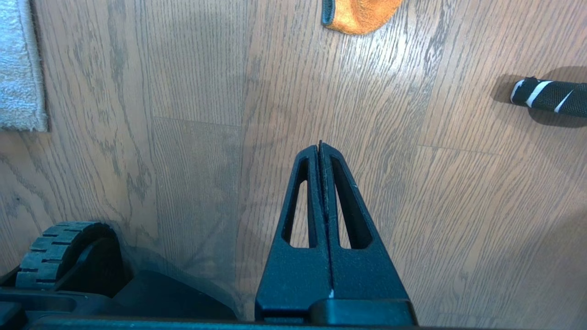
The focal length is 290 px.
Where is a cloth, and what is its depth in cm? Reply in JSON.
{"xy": [351, 16], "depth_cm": 35.2}
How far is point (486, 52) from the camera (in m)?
0.385
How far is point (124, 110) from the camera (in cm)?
41.8
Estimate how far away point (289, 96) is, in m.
0.406
